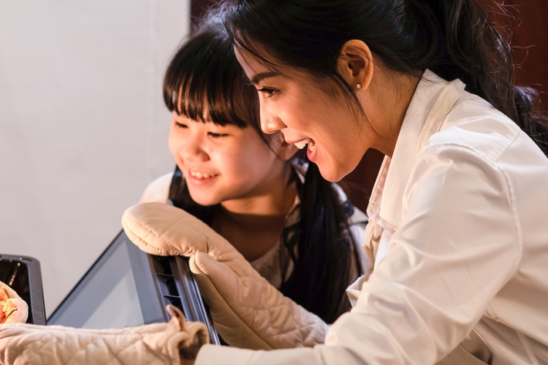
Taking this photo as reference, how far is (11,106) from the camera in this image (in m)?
2.21

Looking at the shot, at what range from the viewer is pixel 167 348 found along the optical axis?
2.57 ft

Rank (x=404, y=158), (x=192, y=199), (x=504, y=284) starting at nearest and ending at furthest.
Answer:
1. (x=504, y=284)
2. (x=404, y=158)
3. (x=192, y=199)

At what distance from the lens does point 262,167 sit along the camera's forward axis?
5.12ft

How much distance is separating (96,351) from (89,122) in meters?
1.53

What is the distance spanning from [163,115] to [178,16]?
0.80ft

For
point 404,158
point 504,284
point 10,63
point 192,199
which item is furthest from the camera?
point 10,63

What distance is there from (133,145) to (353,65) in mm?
1252

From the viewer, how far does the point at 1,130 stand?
222 centimetres

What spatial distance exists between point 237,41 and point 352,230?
22.1 inches

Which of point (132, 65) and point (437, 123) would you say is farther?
point (132, 65)

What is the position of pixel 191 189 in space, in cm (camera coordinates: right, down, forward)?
(-14, 1, 155)

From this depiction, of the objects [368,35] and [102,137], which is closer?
[368,35]

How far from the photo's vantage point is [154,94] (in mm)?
2272

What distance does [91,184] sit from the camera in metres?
2.29

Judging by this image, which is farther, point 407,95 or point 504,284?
point 407,95

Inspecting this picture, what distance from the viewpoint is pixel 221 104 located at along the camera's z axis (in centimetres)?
152

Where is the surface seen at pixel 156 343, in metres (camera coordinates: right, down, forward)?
(-0.10, 0.14, 0.79)

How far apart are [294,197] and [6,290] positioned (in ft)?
2.10

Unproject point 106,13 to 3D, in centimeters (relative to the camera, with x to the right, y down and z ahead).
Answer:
(-41, -41, 222)

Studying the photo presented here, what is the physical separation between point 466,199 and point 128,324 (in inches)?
15.0

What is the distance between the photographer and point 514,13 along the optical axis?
7.92 ft

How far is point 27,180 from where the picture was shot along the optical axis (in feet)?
7.41
